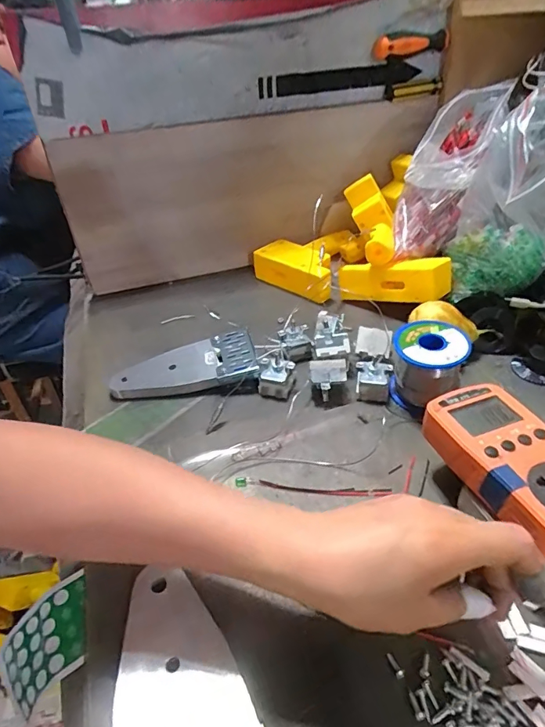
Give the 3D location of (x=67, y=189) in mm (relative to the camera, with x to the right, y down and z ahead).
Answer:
(-249, -211, 528)

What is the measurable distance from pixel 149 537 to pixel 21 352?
0.99 metres

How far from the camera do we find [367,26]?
0.55 meters

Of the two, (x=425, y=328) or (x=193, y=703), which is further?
(x=425, y=328)

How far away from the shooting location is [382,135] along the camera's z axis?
0.62m

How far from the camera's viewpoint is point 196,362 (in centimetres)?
47.2

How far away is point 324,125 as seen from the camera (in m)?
0.60

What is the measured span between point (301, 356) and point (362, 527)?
0.28 metres

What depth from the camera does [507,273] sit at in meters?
0.50

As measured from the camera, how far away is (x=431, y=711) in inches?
9.38

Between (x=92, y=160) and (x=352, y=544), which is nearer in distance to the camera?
(x=352, y=544)

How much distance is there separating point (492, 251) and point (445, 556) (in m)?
0.40

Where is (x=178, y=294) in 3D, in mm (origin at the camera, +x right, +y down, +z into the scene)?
(-135, -98, 624)

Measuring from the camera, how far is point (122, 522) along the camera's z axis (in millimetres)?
237

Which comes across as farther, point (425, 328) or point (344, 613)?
point (425, 328)

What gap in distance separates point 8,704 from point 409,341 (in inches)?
21.69

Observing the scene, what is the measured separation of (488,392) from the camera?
339 millimetres

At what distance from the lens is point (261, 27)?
1.708ft

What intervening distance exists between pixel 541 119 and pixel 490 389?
0.34 m

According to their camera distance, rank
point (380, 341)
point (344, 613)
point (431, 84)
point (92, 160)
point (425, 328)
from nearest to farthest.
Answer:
point (344, 613)
point (425, 328)
point (380, 341)
point (92, 160)
point (431, 84)

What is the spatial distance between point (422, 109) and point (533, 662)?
641 millimetres

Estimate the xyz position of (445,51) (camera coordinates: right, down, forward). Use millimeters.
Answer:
(229, -414, 580)

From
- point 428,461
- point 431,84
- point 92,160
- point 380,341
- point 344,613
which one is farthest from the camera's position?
point 431,84
